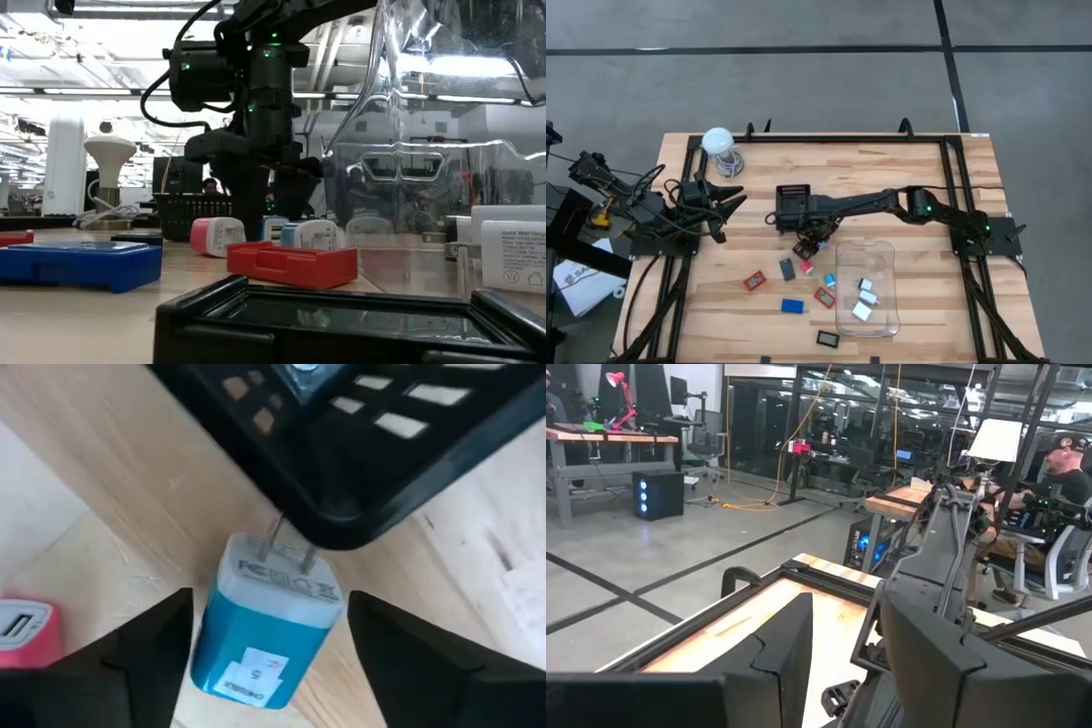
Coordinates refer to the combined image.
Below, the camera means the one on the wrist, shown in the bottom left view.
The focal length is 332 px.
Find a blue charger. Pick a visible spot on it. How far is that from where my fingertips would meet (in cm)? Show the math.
Where the fingertips would meet: at (273, 603), depth ≈ 10.9 cm
Blue charger: at (261, 627), depth ≈ 7.9 cm
Ahead = object depth - fingertip depth = 7.9 - 10.9 = -3.0 cm
Right of the fingertips ≈ -0.6 cm
Down from the fingertips ≈ 0.1 cm
Total distance = sqrt(ahead^2 + right^2 + down^2) = sqrt((-3.0)^2 + (-0.6)^2 + 0.1^2) = 3.1 cm
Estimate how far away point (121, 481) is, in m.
0.099
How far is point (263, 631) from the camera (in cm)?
7.9
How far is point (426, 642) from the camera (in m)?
0.070
